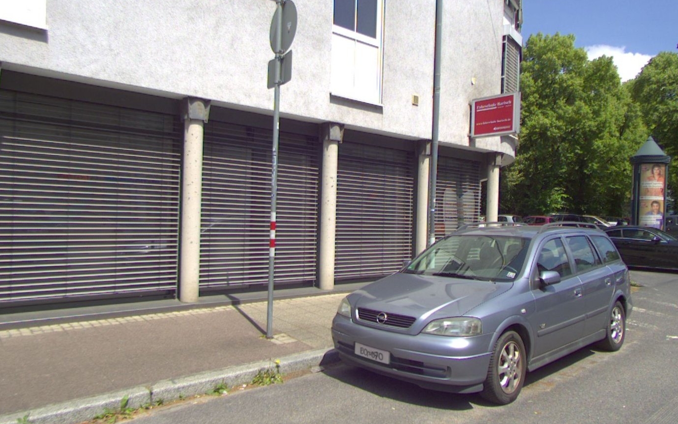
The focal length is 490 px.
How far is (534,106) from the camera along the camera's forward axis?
40.3 m

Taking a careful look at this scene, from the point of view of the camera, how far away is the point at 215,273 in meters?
7.25

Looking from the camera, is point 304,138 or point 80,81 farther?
point 304,138

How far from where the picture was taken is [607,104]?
4068 centimetres

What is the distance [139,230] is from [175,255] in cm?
58

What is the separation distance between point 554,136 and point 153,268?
42.7 m

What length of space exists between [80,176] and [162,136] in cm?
123

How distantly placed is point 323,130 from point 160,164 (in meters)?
2.77

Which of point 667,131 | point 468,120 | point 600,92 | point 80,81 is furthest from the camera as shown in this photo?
point 600,92

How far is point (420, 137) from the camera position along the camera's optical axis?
9.84 metres

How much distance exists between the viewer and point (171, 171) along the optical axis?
22.5 feet

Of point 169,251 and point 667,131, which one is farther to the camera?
point 667,131

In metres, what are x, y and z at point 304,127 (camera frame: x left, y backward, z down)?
(0.58, -8.08, -1.34)

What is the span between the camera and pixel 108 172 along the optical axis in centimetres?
628

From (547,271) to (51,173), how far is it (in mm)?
5940

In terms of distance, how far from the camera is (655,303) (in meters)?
9.15

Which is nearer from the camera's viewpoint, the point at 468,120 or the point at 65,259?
the point at 65,259

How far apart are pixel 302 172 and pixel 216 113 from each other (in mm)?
1834

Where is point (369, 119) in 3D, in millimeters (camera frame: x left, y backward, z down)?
(-521, -8612, -1549)

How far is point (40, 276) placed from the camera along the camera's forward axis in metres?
5.69

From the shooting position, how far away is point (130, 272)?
648cm

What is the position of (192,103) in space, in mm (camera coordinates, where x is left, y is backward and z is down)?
(1979, -6546, -1415)

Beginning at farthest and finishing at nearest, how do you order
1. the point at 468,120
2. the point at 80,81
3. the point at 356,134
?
the point at 468,120 > the point at 356,134 > the point at 80,81
